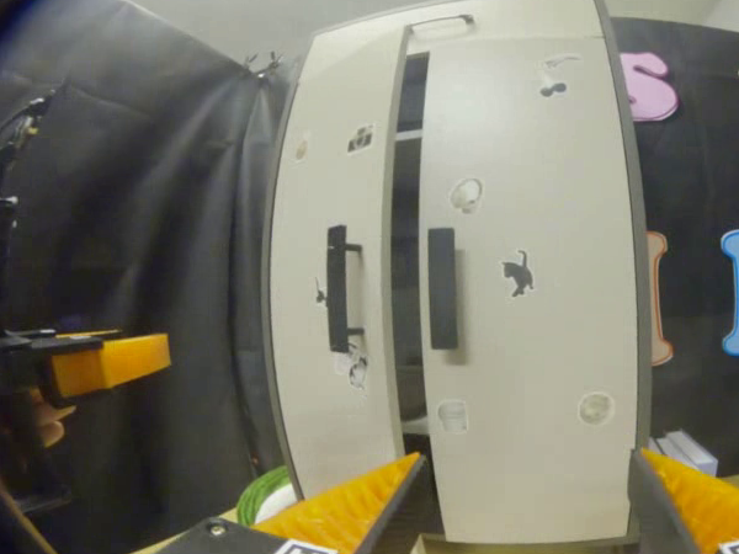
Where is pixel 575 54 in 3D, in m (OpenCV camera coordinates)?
(0.256, -0.378, 0.433)

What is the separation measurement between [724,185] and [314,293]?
864 millimetres

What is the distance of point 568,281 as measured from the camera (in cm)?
42.1

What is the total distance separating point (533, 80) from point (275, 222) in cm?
44.4

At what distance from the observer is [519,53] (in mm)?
473

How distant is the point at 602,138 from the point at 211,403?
1097 mm

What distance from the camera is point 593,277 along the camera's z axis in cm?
40.8

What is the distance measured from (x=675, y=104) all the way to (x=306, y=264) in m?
0.874

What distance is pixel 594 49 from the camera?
0.421m

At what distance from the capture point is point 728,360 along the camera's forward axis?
0.571 meters

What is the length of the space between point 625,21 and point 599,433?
3.612ft

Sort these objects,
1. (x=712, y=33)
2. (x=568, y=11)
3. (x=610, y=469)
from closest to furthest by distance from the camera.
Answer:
(x=610, y=469) → (x=568, y=11) → (x=712, y=33)

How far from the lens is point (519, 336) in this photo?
17.42 inches

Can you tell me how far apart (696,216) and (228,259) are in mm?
1188

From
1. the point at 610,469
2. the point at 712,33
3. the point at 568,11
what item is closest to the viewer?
the point at 610,469

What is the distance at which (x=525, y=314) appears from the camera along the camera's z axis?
0.441 m

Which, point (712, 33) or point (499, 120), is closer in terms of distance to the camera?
point (499, 120)

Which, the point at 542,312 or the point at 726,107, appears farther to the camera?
the point at 726,107

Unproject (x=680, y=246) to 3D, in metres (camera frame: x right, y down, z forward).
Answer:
(0.634, -0.083, 0.630)

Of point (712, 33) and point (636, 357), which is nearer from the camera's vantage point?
point (636, 357)

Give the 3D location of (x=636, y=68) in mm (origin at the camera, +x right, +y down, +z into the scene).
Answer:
(567, -600, 665)

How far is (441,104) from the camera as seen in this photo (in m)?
0.518

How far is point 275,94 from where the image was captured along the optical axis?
3.638ft
